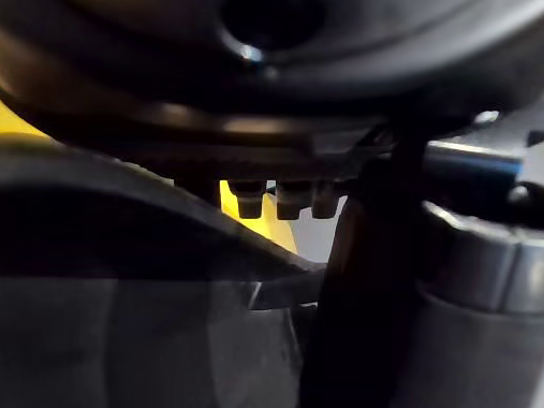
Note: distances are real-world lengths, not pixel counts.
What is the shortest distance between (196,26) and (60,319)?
11.0 centimetres

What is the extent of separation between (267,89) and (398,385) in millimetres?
53

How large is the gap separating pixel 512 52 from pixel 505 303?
0.113ft

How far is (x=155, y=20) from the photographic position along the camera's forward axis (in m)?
0.042

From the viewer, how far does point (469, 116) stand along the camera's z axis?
0.175 ft

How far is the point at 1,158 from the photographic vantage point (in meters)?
0.064

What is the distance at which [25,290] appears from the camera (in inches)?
3.78

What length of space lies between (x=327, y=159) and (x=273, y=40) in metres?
0.028

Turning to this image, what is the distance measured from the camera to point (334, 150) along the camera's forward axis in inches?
2.49

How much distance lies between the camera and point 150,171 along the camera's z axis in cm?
8.0

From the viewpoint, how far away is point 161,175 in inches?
3.19

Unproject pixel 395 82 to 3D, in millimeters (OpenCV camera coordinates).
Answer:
(17, -17, 48)

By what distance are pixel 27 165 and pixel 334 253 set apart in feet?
0.217

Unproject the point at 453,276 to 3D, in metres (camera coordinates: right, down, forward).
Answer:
(0.027, 0.011, 0.046)

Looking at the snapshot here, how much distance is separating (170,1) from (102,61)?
0.045ft

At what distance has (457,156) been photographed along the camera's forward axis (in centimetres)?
5.1

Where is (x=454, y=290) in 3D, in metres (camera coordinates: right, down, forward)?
(0.027, 0.013, 0.047)

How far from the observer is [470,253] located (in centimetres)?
4.5
